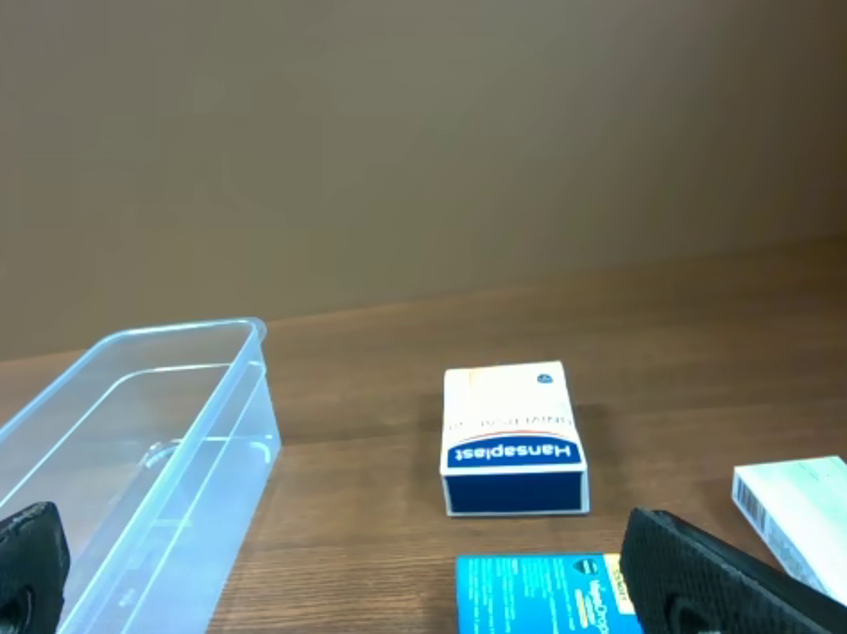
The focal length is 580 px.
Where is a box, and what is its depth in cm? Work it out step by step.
Position in the image: (514, 462)
Opposite edges: (444, 441), (580, 437)
Size in the image = √((580 - 444)² + (441 - 437)²) = 136 px
True size ≈ 7.6 cm
Distance = focal length · true size / size in the image = 580 · 7.6 / 136 = 32.4 cm
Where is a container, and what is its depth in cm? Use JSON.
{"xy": [140, 445], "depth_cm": 44.3}
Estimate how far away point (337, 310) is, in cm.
63.6
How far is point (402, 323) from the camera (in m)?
0.58
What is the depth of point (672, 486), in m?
0.33
